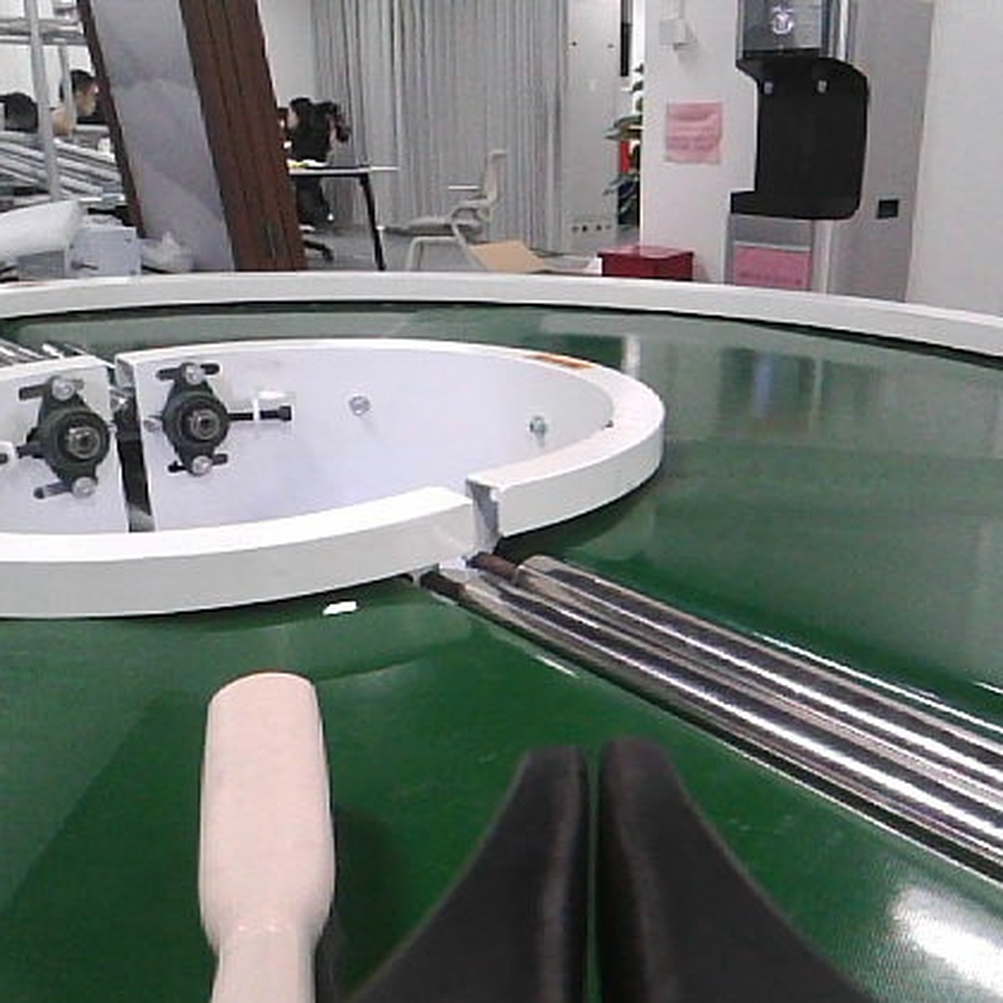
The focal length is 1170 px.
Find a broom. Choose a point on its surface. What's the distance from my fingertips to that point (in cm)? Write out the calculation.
Where the fingertips would meet: at (585, 824), depth ≈ 12.0 cm
Broom: at (266, 839), depth ≈ 33.9 cm
Ahead = object depth − fingertip depth = 33.9 − 12.0 = 21.9 cm
Right of the fingertips ≈ -9.2 cm
Down from the fingertips ≈ 5.9 cm
Distance = √(ahead² + right² + down²) = √(21.9² + (-9.2)² + 5.9²) = 24.5 cm
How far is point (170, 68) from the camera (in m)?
2.017
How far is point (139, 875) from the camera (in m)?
0.417
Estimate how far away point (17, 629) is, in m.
0.602
